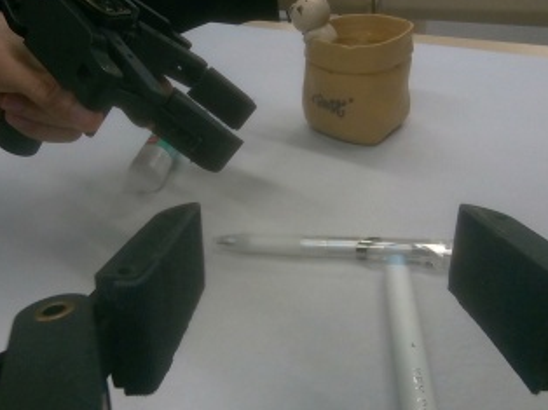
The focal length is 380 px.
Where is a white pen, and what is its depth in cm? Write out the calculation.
Position in the image: (405, 327)
Edge pixels: (390, 339), (421, 334)
Size in the image = √((421 − 390)² + (339 − 334)²) = 31 px
Real size ≈ 1.3 cm
Distance = focal length × real size ÷ size in the image = 380 × 1.3 ÷ 31 = 15.9 cm
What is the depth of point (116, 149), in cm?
34.0
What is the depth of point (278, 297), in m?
0.20
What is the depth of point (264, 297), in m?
0.20
